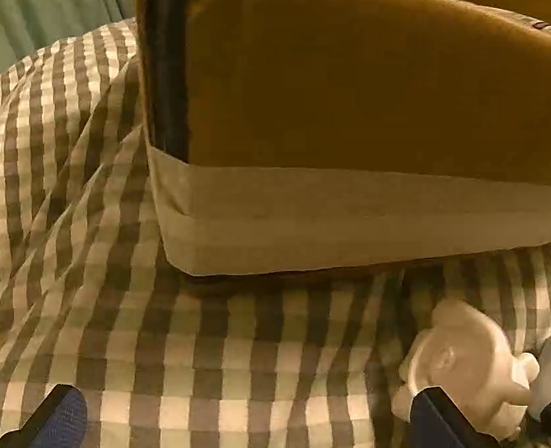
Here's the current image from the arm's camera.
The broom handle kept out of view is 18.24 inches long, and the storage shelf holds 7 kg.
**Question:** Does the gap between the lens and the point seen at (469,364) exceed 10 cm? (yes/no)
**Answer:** Yes.

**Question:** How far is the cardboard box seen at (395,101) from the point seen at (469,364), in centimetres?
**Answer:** Around 10.5 cm.

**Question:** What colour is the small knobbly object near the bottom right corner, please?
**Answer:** Cream or off-white

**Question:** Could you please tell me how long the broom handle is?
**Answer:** The broom handle is 18.24 inches long.

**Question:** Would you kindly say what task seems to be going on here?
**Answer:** Apparently reaching for a small object

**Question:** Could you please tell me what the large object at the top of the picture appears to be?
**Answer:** A box

